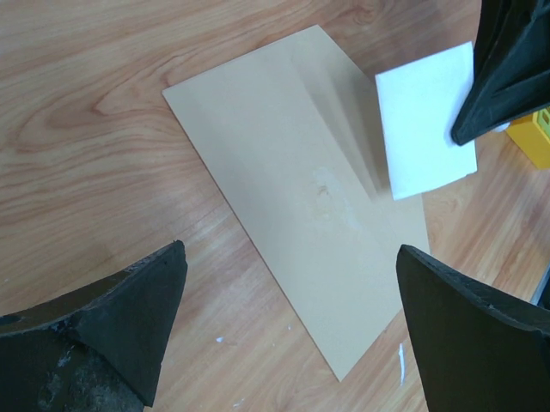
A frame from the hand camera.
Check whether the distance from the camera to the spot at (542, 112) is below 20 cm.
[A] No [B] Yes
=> [A]
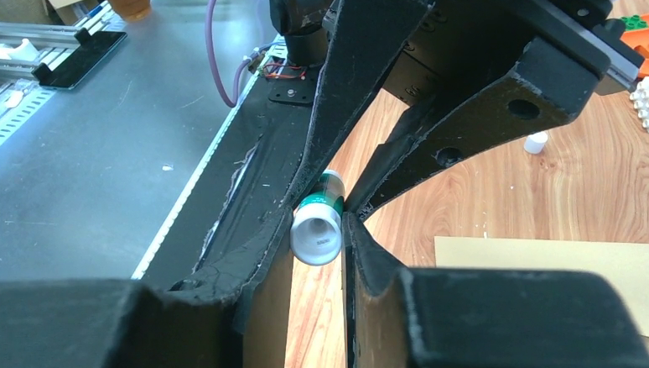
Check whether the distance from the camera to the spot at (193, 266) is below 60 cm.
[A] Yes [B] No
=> [A]
